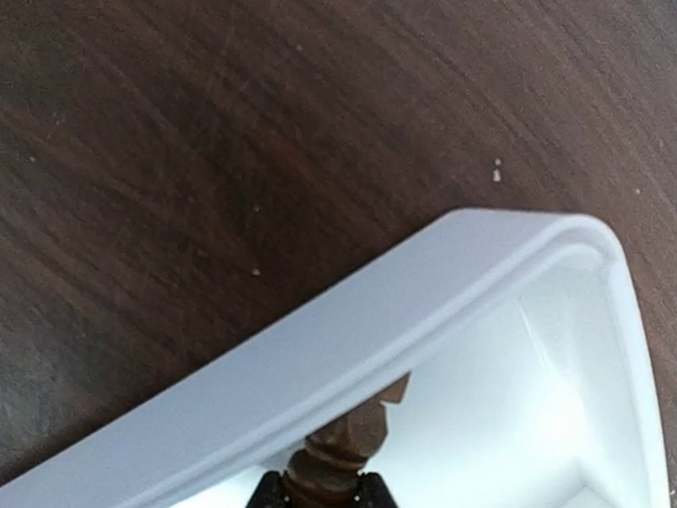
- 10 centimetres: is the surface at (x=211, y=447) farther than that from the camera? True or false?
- False.
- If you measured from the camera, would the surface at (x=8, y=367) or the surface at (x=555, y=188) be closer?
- The surface at (x=8, y=367).
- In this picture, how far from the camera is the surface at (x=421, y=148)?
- Approx. 10.0 centimetres.
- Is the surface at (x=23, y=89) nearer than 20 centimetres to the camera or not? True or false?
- True.
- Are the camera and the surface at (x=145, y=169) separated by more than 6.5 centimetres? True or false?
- True.
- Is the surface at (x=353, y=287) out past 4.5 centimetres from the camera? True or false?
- True.
